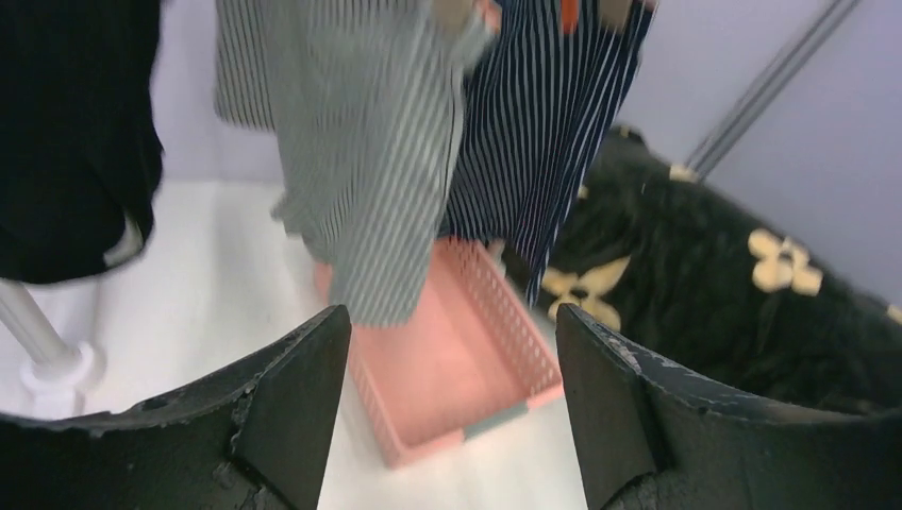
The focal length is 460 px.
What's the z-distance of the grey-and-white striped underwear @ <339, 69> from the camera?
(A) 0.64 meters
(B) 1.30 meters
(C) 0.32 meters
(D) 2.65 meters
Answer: C
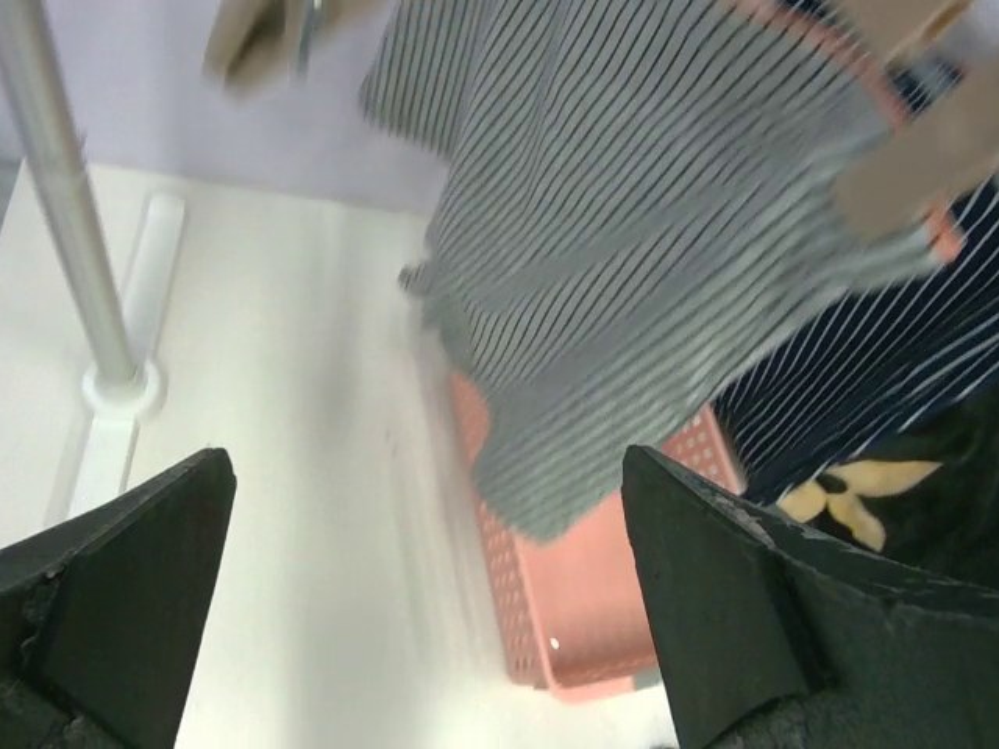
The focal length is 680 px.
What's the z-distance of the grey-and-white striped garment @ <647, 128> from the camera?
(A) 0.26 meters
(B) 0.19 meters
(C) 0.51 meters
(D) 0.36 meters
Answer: A
